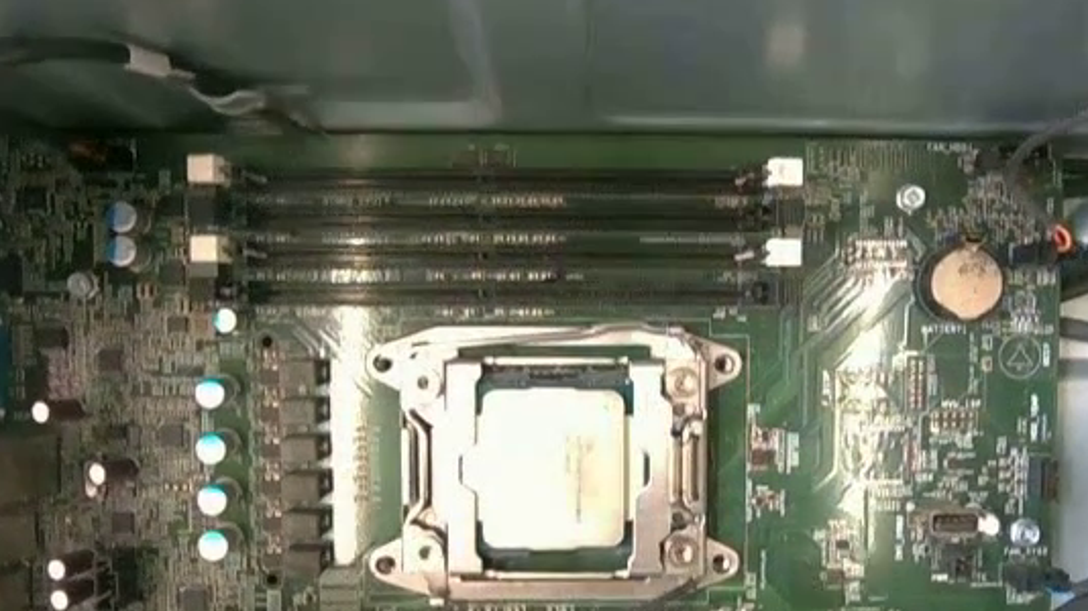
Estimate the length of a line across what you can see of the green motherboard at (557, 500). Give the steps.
Actual size ≈ 28.2 cm
Edges: (51, 500), (1054, 500)
Size in pixels = 1054 − 51 = 1003 px
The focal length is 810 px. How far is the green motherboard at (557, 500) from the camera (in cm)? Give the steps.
Depth = focal length × actual size ÷ size in pixels = 810 × 28.2 ÷ 1003 = 22.8 cm
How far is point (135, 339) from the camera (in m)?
0.221
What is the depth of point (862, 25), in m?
0.154
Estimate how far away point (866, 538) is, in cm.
23.1
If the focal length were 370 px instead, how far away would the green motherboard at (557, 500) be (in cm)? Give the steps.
Depth = focal length × actual size ÷ size in pixels = 370 × 28.2 ÷ 1003 = 10.4 cm
